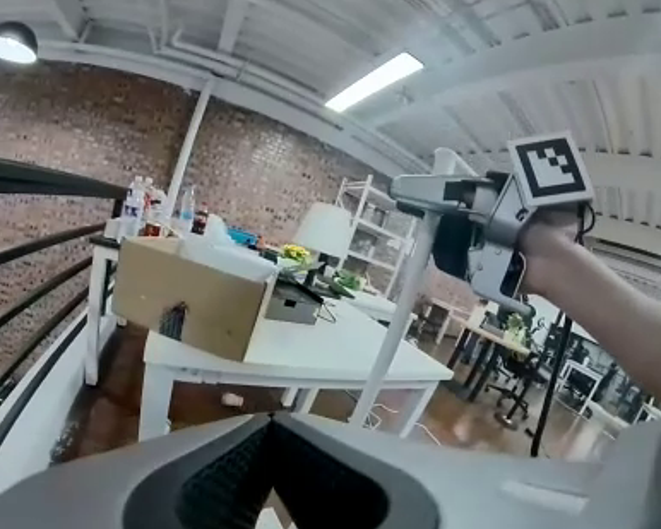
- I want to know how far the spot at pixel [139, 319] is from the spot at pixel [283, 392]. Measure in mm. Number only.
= 1390
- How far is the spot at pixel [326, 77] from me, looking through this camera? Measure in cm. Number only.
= 300.0
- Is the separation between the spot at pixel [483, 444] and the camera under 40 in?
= no
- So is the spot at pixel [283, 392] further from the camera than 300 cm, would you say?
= no
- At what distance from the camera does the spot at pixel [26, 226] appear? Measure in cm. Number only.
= 179.2
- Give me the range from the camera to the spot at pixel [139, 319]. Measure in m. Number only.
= 0.341
